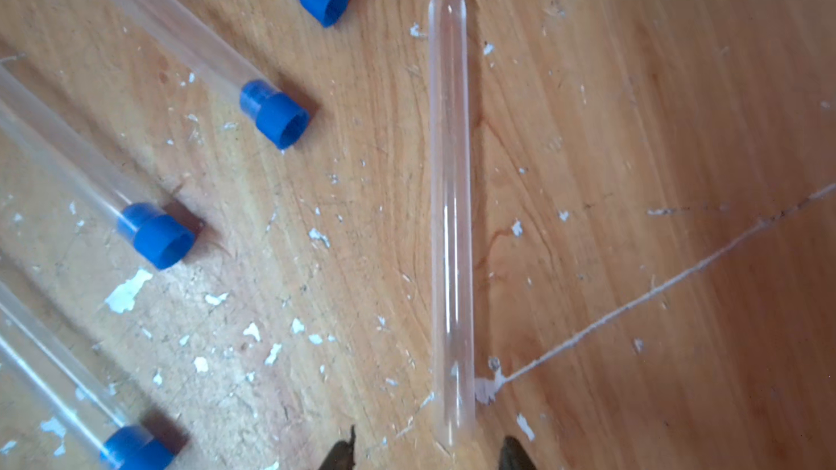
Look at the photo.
The sideways direction that takes the gripper away from the test tube at pixel (95, 408) is right.
compared to the test tube at pixel (95, 408), the unplugged bare tube at pixel (448, 72) is more to the right in this shot.
Vertical direction of the test tube at pixel (95, 408) from the unplugged bare tube at pixel (448, 72) in the frame: down
